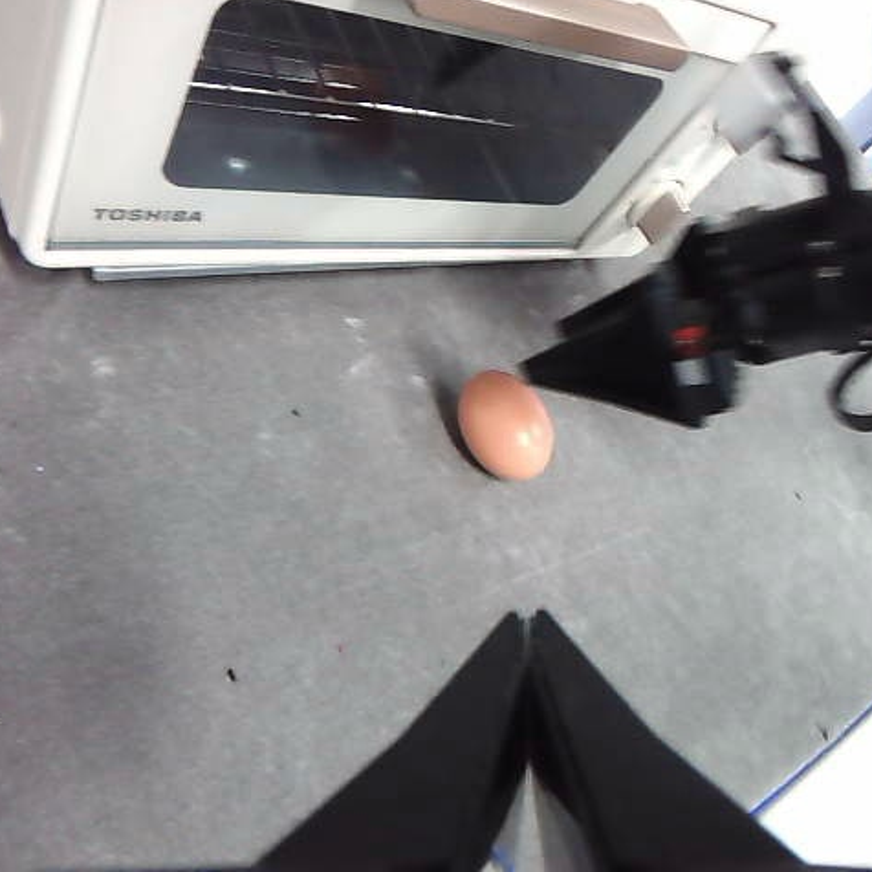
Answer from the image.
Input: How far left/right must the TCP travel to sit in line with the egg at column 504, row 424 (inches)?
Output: left by 0.5 inches
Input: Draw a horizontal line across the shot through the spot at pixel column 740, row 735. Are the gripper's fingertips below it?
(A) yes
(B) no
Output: (B)
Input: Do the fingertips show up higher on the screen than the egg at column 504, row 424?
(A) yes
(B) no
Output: (B)
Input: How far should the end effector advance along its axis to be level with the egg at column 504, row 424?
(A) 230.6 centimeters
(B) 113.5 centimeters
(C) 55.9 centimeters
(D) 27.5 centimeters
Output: (D)
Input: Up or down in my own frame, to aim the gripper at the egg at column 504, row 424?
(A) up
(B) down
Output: (B)
